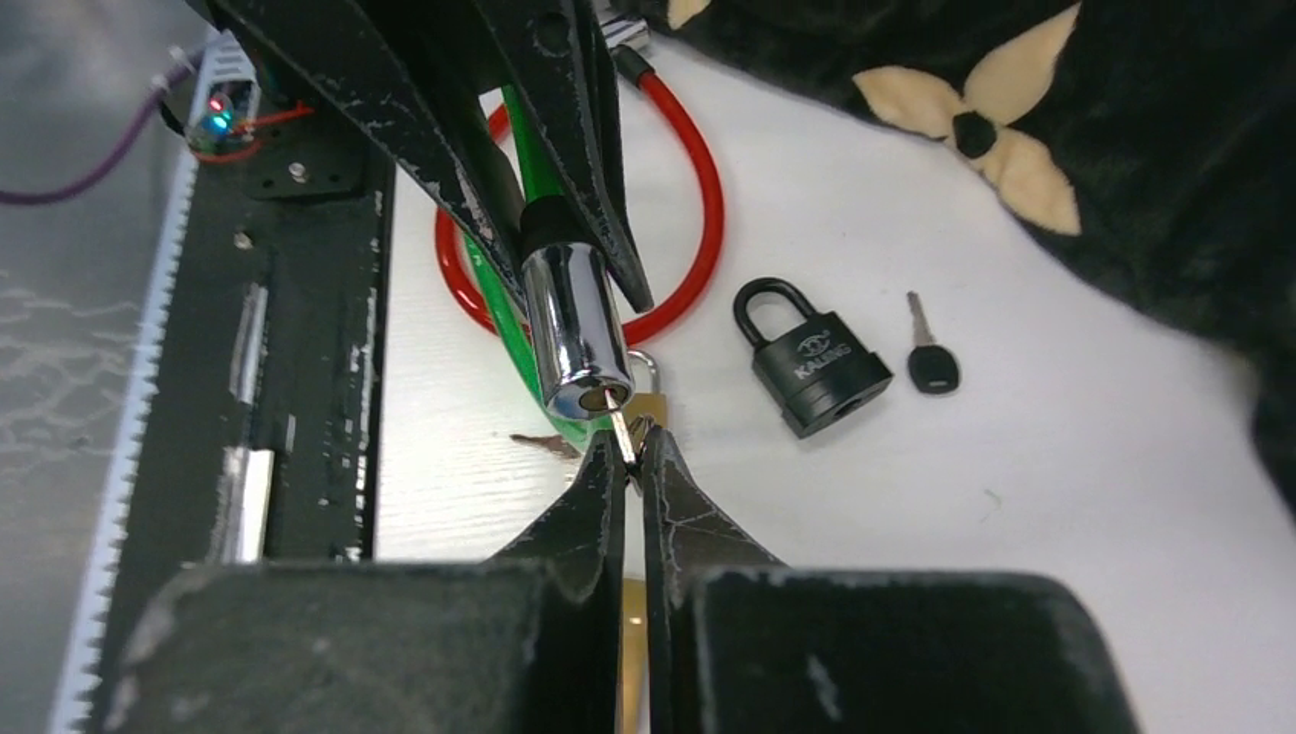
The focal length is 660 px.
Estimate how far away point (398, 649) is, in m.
0.032
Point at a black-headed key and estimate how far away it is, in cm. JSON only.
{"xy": [929, 366], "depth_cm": 35.3}
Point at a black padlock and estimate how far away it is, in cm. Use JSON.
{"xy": [812, 367], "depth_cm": 33.0}
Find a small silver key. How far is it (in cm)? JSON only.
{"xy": [619, 422], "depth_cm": 14.4}
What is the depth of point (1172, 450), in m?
0.342
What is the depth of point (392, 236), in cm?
39.4
